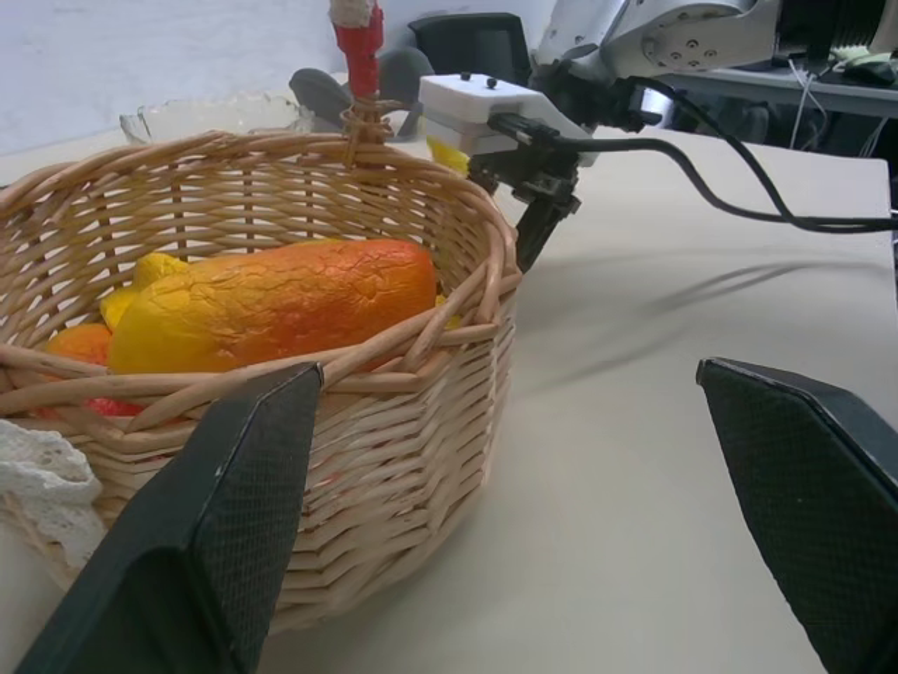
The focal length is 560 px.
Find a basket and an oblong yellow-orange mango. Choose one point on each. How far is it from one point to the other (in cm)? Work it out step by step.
Basket: at (403, 428), depth ≈ 14.9 cm
Oblong yellow-orange mango: at (232, 312), depth ≈ 17.8 cm
Difference across the image ≈ 6.6 cm
Depth difference = 17.8 - 14.9 = 2.9 cm
Straight-line distance = √(difference across the image² + depth difference²) = √(6.6² + 2.9²) = 7.2 cm
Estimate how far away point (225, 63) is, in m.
0.732
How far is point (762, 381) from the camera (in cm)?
8.3
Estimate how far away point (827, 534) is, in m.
0.068
